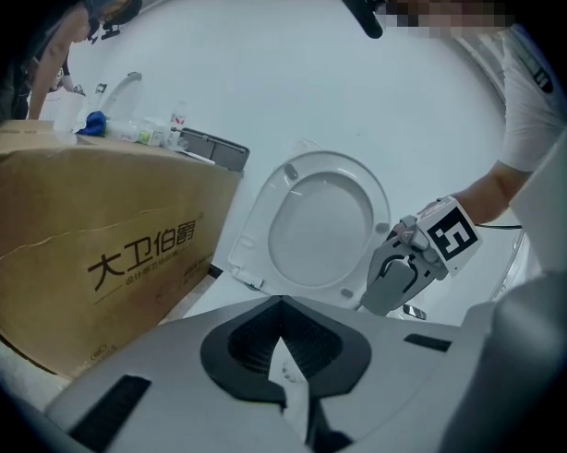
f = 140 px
### what is distance of the surface at (287, 115) to the camera
I need it in m.
roughly 0.529 m

### Check which of the surface at (399, 182) and the surface at (169, 201) is farther from the camera.
the surface at (399, 182)

### Am I right that the surface at (380, 260) is closer to the camera than the surface at (276, 251), or not?
yes

### How far is the surface at (269, 185) from where the picture was taken? I need it in m.
roughly 0.321 m

### Estimate the distance from the camera to the surface at (287, 257). I need it in m.
roughly 0.355 m

### For the log: distance between the surface at (380, 260) and the surface at (287, 115)? I need it in m.
roughly 0.656 m

